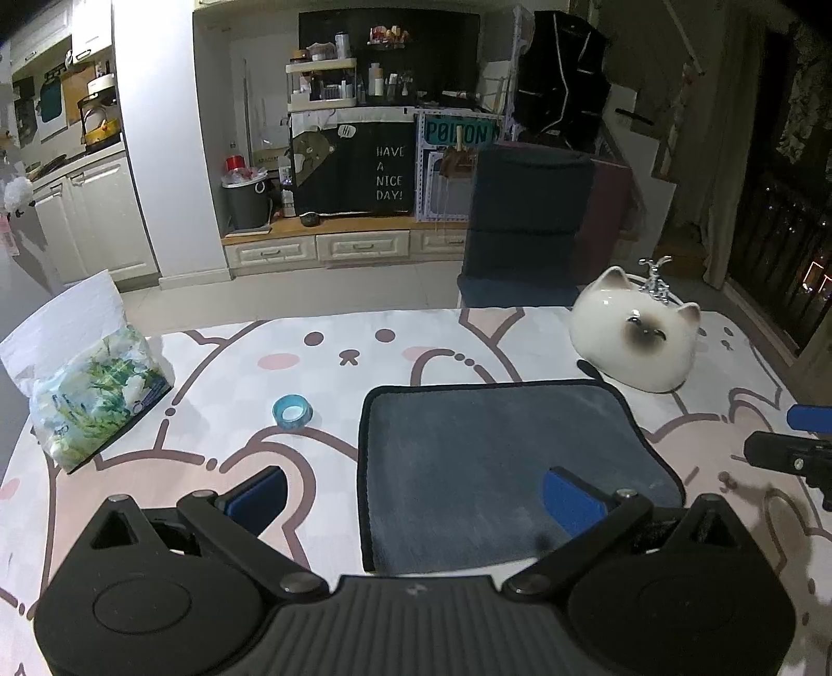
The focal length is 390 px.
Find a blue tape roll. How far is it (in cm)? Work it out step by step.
Pixel: (291, 411)
Edges: (274, 420), (310, 404)
Apparent size = sqrt((310 - 274)^2 + (420 - 404)^2) = 39 px
Physical size: about 4.0 cm
Depth = focal length * physical size / apparent size = 390 * 4.0 / 39 = 40.0 cm
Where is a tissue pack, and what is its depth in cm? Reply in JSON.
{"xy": [91, 398], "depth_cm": 31.1}
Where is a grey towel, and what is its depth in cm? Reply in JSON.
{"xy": [499, 458], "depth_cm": 34.7}
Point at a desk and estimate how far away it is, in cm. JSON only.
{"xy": [364, 359], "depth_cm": 44.4}
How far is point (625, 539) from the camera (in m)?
0.07
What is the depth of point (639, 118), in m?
1.46
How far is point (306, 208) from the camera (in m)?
1.82
